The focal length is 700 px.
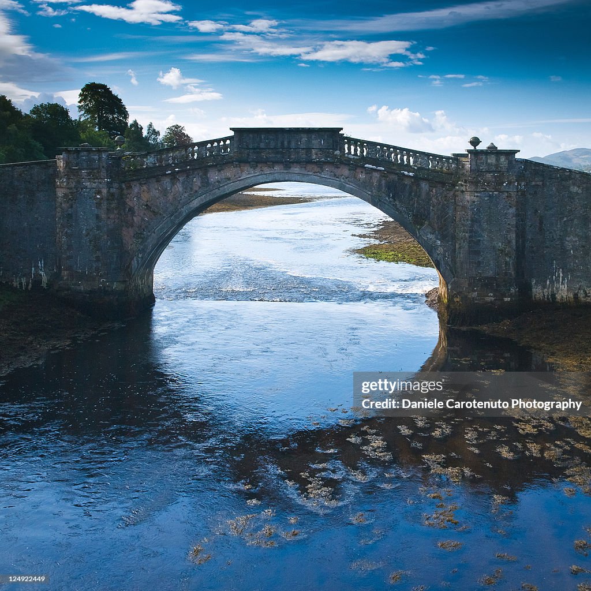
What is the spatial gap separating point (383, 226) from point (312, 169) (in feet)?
139

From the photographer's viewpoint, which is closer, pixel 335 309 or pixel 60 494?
pixel 60 494

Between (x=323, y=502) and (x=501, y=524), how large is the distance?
11.6ft

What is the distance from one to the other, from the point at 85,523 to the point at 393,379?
11544 mm

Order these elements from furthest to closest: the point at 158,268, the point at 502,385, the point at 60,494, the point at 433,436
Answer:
the point at 158,268 → the point at 502,385 → the point at 433,436 → the point at 60,494

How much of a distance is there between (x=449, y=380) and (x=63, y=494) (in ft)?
41.5

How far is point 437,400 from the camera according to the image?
67.8ft

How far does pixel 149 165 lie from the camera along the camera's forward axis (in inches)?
1141

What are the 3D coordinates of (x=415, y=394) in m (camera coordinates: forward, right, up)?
(21.28, 3.66, -3.01)

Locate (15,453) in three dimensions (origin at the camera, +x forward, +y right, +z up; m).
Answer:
(16.94, -6.77, -3.82)

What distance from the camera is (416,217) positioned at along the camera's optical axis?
28.5 meters

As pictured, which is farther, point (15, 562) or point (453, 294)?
point (453, 294)

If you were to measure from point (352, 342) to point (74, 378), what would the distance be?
33.5ft

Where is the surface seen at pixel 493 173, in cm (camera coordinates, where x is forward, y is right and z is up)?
(2755, 778, 481)

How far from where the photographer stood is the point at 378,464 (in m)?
16.2

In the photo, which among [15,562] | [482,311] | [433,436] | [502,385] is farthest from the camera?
[482,311]

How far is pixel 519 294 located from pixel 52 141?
43.0 m

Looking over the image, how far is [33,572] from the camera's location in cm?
1215

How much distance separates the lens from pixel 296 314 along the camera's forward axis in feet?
104

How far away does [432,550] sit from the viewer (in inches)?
498

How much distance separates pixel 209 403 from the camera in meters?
20.5

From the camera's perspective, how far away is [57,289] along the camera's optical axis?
29344mm

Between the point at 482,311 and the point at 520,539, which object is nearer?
the point at 520,539
